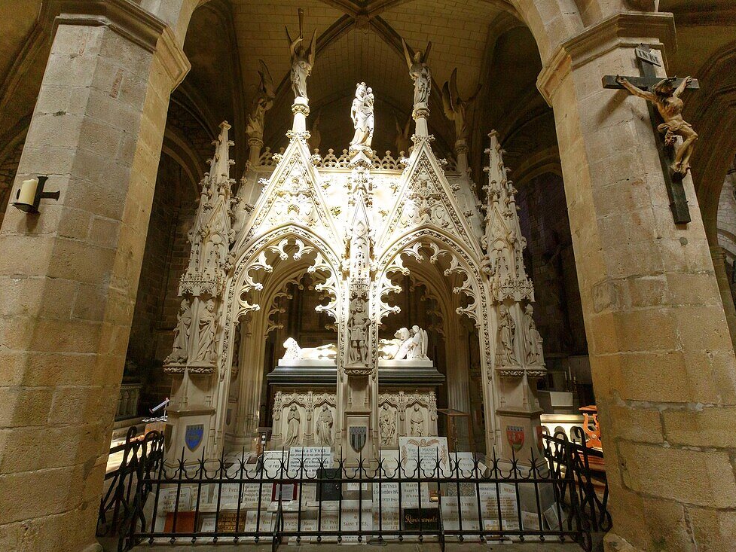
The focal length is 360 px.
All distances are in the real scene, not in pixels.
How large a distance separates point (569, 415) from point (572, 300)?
15.9 ft

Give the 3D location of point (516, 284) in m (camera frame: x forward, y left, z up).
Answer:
(5.28, -2.16, -0.12)

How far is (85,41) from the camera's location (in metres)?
3.17

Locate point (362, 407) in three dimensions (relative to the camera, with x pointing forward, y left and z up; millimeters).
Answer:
(4871, 75, -1768)

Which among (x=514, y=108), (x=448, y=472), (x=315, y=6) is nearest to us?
(x=448, y=472)

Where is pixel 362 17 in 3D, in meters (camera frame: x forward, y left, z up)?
(8.61, 0.13, 6.16)

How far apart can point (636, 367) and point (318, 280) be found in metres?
7.41

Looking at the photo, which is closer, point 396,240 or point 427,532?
point 427,532

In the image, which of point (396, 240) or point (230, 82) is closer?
point (396, 240)

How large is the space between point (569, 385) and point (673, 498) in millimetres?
9204

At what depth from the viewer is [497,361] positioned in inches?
204

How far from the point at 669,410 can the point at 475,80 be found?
9427mm

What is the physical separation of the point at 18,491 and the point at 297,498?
8.47 ft

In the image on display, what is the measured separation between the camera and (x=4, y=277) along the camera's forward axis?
2.57 metres

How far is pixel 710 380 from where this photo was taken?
8.38 ft

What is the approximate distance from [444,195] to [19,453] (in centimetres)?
573

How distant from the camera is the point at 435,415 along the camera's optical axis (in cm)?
558

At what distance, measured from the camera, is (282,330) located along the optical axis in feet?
36.1

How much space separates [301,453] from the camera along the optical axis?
4477 mm

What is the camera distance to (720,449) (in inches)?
96.7

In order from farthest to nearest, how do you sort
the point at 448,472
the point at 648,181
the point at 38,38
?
the point at 38,38
the point at 448,472
the point at 648,181

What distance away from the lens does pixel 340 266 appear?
5.53 m

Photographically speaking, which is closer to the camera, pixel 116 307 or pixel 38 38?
pixel 116 307
